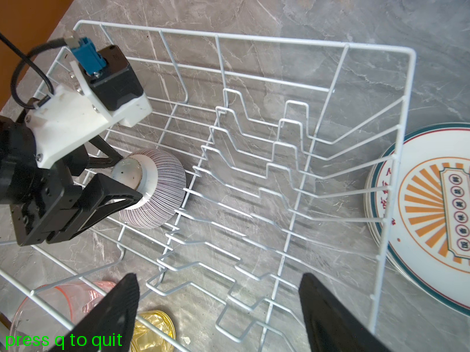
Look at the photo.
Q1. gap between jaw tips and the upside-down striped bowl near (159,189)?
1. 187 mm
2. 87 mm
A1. 1.

